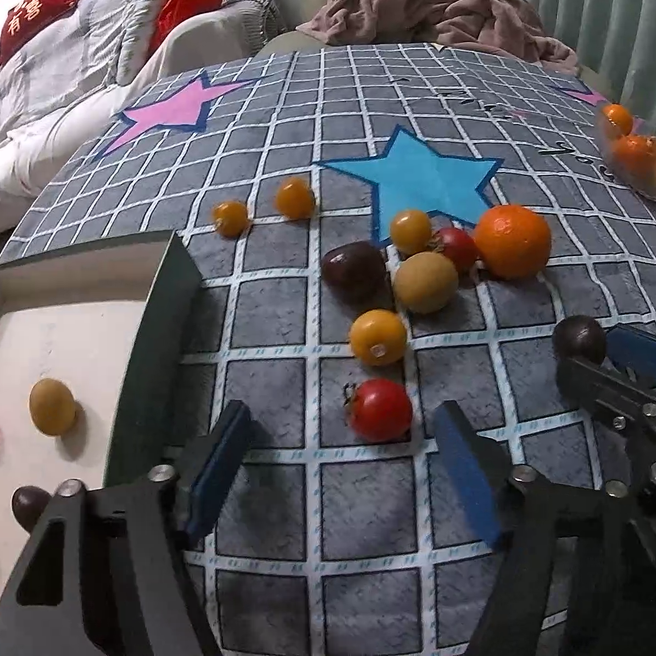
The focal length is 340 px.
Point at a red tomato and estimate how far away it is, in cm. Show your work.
Pixel: (380, 410)
Endpoints: (348, 414), (412, 406)
Size in pixels = √((412 − 348)² + (414 − 406)²) = 64 px
Physical size ≈ 2.2 cm
Distance from the camera = focal length × physical size ÷ size in pixels = 340 × 2.2 ÷ 64 = 11.7 cm
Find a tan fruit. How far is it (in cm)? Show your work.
Pixel: (426, 282)
Endpoints: (418, 253), (433, 312)
Size in pixels = √((433 − 418)² + (312 − 253)²) = 61 px
Physical size ≈ 2.5 cm
Distance from the camera = focal length × physical size ÷ size in pixels = 340 × 2.5 ÷ 61 = 13.9 cm
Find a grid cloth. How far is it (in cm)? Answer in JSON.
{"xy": [283, 496], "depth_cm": 10.9}
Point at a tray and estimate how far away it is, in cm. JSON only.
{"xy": [157, 337], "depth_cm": 11.7}
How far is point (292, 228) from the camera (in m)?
0.179
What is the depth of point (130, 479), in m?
0.091
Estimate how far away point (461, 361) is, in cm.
13.4
